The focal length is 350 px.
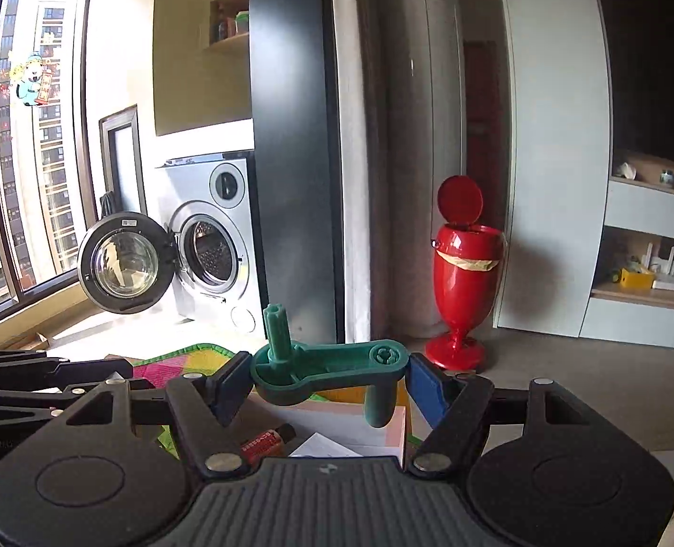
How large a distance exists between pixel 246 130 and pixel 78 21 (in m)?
1.75

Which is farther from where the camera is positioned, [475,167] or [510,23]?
[475,167]

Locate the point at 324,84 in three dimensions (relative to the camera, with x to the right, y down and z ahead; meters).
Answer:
(-0.040, -0.636, 1.067)

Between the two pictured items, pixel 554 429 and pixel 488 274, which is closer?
pixel 554 429

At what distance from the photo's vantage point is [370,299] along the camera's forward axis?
1298 mm

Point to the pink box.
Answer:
(395,429)

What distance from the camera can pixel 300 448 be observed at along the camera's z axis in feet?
1.13

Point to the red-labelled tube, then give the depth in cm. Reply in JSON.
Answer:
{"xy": [265, 443], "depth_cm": 33.6}

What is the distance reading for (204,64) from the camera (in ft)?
5.30

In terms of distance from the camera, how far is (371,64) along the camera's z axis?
1.07 metres

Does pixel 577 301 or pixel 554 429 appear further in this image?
pixel 577 301

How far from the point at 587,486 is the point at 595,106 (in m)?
1.59

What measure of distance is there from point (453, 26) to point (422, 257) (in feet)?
3.16

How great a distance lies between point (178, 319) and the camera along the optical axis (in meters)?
1.78

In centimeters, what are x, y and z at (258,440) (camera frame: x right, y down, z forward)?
(-8.2, 17.6, 33.6)

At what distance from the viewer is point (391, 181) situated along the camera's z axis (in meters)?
1.34

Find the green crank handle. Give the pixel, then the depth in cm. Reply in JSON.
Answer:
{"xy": [324, 372], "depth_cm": 12.9}

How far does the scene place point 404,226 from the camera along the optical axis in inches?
54.50

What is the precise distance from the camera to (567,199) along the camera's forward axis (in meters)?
1.24

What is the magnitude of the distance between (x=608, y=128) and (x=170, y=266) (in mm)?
2108
